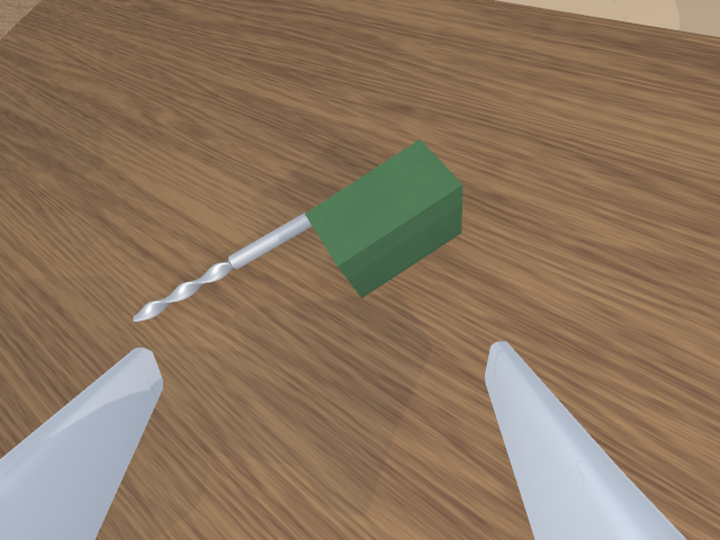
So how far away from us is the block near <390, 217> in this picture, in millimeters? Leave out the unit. 111
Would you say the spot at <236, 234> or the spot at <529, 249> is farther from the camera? spot at <236, 234>
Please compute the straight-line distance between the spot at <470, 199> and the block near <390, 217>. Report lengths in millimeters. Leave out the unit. 47
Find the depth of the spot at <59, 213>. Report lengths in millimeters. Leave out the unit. 195
